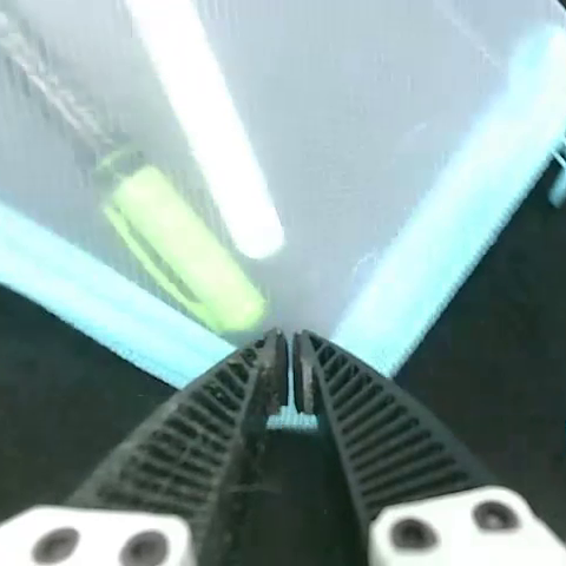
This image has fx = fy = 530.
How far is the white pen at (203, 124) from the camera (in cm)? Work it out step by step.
Actual size: about 1.5 cm
Opposite edges: (184, 133), (237, 111)
Size in the image = sqrt((237 - 184)^2 + (133 - 111)^2) = 57 px
Distance = focal length * actual size / size in the image = 530 * 1.5 / 57 = 13.9 cm
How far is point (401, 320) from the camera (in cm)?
15.5
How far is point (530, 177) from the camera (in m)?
0.166
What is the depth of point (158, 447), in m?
0.092
